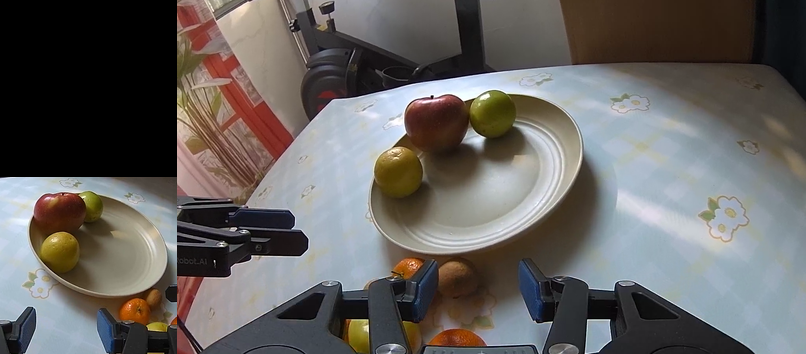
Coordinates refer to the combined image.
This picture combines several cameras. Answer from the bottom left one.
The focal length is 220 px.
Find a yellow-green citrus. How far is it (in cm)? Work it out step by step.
Pixel: (60, 251)
Edges: (46, 237), (75, 266)
Size in pixels = sqrt((75 - 46)^2 + (266 - 237)^2) = 41 px
Actual size ≈ 4.6 cm
Depth = focal length * actual size / size in pixels = 220 * 4.6 / 41 = 24.7 cm
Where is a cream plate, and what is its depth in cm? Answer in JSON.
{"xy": [128, 253], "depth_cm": 31.0}
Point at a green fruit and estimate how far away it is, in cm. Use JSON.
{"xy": [93, 206], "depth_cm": 31.0}
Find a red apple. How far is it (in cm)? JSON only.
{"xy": [59, 212], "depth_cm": 26.7}
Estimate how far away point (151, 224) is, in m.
0.328
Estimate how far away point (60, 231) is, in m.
0.279
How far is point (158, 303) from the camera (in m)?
0.243
